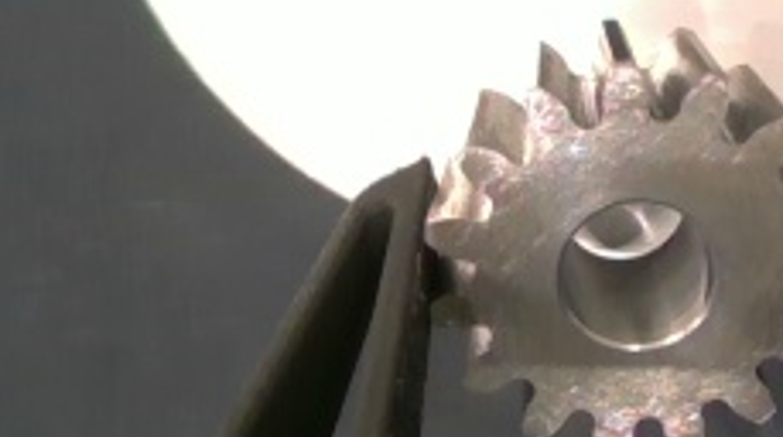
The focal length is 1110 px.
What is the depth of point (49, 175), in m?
0.172
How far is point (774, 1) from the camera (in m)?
0.157
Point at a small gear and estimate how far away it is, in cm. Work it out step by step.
Position in the image: (675, 278)
Edge pixels: (578, 77), (703, 420)
Apparent size = sqrt((703 - 578)**2 + (420 - 77)**2) = 365 px
Actual size ~ 3.7 cm
Depth = focal length * actual size / apparent size = 1110 * 3.7 / 365 = 11.3 cm
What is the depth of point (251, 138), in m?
0.169
